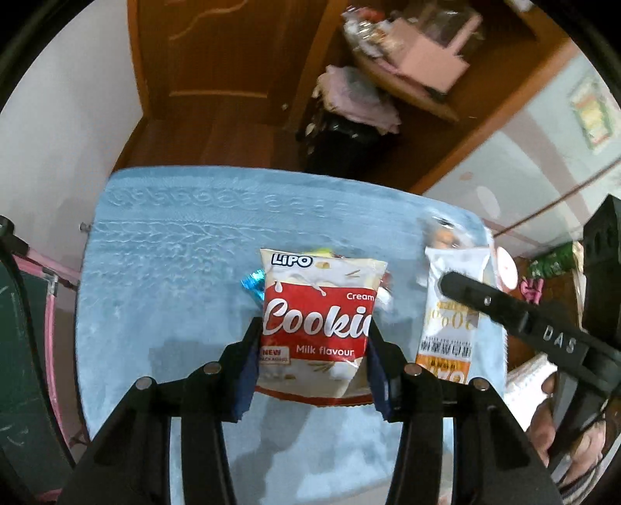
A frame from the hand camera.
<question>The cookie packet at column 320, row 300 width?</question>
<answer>1.8 inches</answer>
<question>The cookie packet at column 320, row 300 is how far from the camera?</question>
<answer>4.0 inches</answer>
